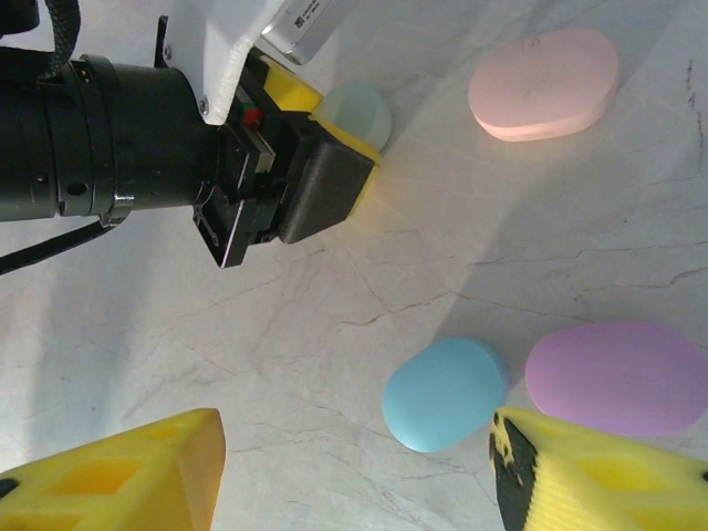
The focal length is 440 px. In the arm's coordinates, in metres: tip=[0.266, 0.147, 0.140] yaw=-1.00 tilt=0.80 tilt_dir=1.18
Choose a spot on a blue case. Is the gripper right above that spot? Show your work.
Blue case: pixel (445, 392)
Spot straight below the gripper: (487, 385)
Error right in the picture ≈ -0.019 m
Error up in the picture ≈ -0.003 m
Picture right, in the arm's axes = (cos(yaw), sin(yaw)) = (cos(-1.00), sin(-1.00)) = (0.540, -0.841)
Picture up, in the arm's axes = (-sin(yaw), cos(yaw)) = (0.841, 0.540)
Move = error right × picture right + error up × picture up = -0.019 × (0.540, -0.841) + (-0.003) × (0.841, 0.540) = (-0.013, 0.014) m
New position = tip + move = (0.266, 0.147) + (-0.013, 0.014) = (0.253, 0.161) m
Length of the move = √((-0.013)² + 0.014²) = 0.019 m
Lined up (within 0.02 m)? 0.019 < 0.02, so yes
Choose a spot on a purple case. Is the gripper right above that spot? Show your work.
Purple case: pixel (620, 377)
Spot straight below the gripper: (487, 385)
Error right in the picture ≈ 0.050 m
Error up in the picture ≈ 0.006 m
Picture right, in the arm's axes = (cos(yaw), sin(yaw)) = (cos(-1.00), sin(-1.00)) = (0.540, -0.841)
Picture up, in the arm's axes = (-sin(yaw), cos(yaw)) = (0.841, 0.540)
Move = error right × picture right + error up × picture up = 0.050 × (0.540, -0.841) + 0.006 × (0.841, 0.540) = (0.032, -0.039) m
New position = tip + move = (0.266, 0.147) + (0.032, -0.039) = (0.298, 0.108) m
Length of the move = √(0.032² + (-0.039)²) = 0.050 m
Lined up (within 0.02 m)? 0.050 ≥ 0.02, so no
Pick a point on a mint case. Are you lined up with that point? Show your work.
Mint case: pixel (356, 111)
Spot straight below the gripper: (487, 385)
Error right in the picture ≈ -0.056 m
Error up in the picture ≈ 0.141 m
Picture right, in the arm's axes = (cos(yaw), sin(yaw)) = (cos(-1.00), sin(-1.00)) = (0.540, -0.841)
Picture up, in the arm's axes = (-sin(yaw), cos(yaw)) = (0.841, 0.540)
Move = error right × picture right + error up × picture up = -0.056 × (0.540, -0.841) + 0.141 × (0.841, 0.540) = (0.088, 0.123) m
New position = tip + move = (0.266, 0.147) + (0.088, 0.123) = (0.354, 0.270) m
Length of the move = √(0.088² + 0.123²) = 0.151 m
Lined up (within 0.02 m)? 0.151 ≥ 0.02, so no
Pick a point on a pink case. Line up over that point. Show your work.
Pink case: pixel (542, 83)
Spot straight below the gripper: (487, 385)
Error right in the picture ≈ 0.035 m
Error up in the picture ≈ 0.125 m
Picture right, in the arm's axes = (cos(yaw), sin(yaw)) = (cos(-1.00), sin(-1.00)) = (0.540, -0.841)
Picture up, in the arm's axes = (-sin(yaw), cos(yaw)) = (0.841, 0.540)
Move = error right × picture right + error up × picture up = 0.035 × (0.540, -0.841) + 0.125 × (0.841, 0.540) = (0.124, 0.038) m
New position = tip + move = (0.266, 0.147) + (0.124, 0.038) = (0.390, 0.185) m
Length of the move = √(0.124² + 0.038²) = 0.130 m
Lined up to begin with (within 0.02 m)? 0.130 ≥ 0.02, so no
